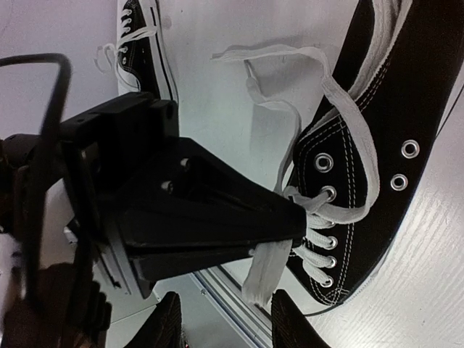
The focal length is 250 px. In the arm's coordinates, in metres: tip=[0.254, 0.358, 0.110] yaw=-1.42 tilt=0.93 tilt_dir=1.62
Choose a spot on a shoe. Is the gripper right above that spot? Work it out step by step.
Shoe: at (377, 145)
Going straight down, the gripper lands at: (323, 239)
Gap right in the picture ≈ 0.017 m
Gap up in the picture ≈ 0.057 m
Picture right, in the arm's axes = (cos(yaw), sin(yaw)) = (cos(-1.42), sin(-1.42)) = (0.150, -0.989)
Picture up, in the arm's axes = (-sin(yaw), cos(yaw)) = (0.989, 0.150)
Move = gap right × picture right + gap up × picture up = 0.017 × (0.150, -0.989) + 0.057 × (0.989, 0.150) = (0.059, -0.008) m
Target = tip + move = (0.254, 0.358) + (0.059, -0.008) = (0.313, 0.350) m
Length of the move = √(0.059² + (-0.008)²) = 0.060 m
Lined up (within 0.02 m)? 0.060 ≥ 0.02, so no
